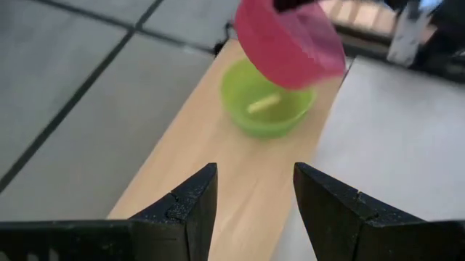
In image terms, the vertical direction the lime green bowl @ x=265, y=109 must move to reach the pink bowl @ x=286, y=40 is up.
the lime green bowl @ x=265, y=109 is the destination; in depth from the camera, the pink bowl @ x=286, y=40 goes farther
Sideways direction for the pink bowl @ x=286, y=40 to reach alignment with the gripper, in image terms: left.
